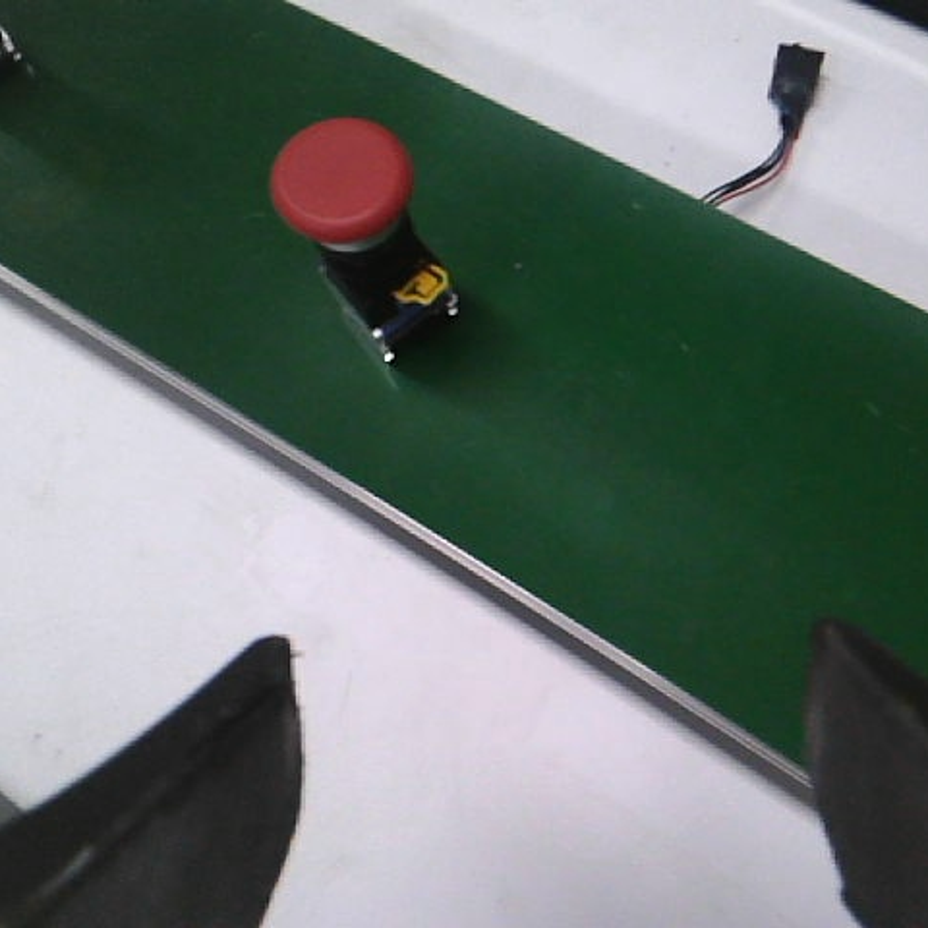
- To slide the red button at [345, 174] toward the small black connector at [795, 68], which way do I push it, left or right, from the camera's view?
= right
- Which would a tape measure from the camera show a smaller reading for, the small black connector at [795, 68] or the red button at [345, 174]?
= the red button
- Would the red button at [345, 174] have to move rightward in the image to sit directly above or below the small black connector at [795, 68]?
= yes
- In the OpenGL convention, where the camera looks down the negative z axis, which object has the more negative z value, the red button at [345, 174] or the small black connector at [795, 68]?
= the small black connector
